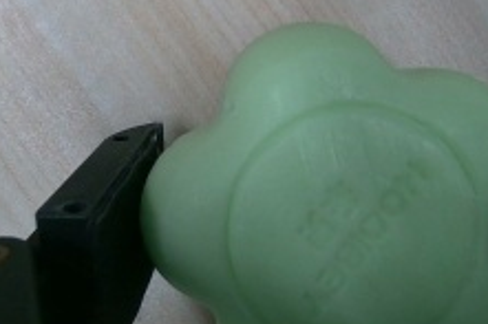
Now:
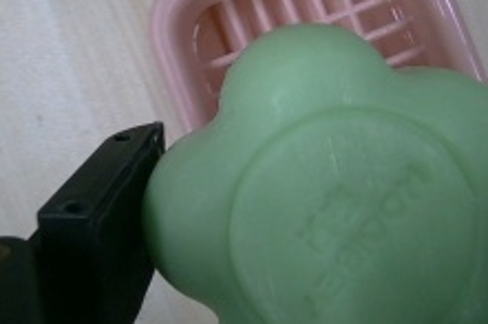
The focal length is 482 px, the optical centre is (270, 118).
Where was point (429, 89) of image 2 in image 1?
moved
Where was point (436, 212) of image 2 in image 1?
moved
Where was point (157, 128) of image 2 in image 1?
on the gripper
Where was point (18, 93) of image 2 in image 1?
out of view
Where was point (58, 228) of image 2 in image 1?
on the gripper
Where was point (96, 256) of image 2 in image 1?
on the gripper
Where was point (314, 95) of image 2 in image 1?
moved
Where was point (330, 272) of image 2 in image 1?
moved
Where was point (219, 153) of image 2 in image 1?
moved
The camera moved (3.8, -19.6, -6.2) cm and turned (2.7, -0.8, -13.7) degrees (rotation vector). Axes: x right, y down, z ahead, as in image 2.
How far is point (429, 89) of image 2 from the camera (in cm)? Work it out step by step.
Match in image 1: it moved, so can't triangulate
Depth by eye ≈ 7.3 cm
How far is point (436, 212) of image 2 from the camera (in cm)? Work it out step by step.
Match in image 1: it moved, so can't triangulate
Depth by eye ≈ 6.7 cm
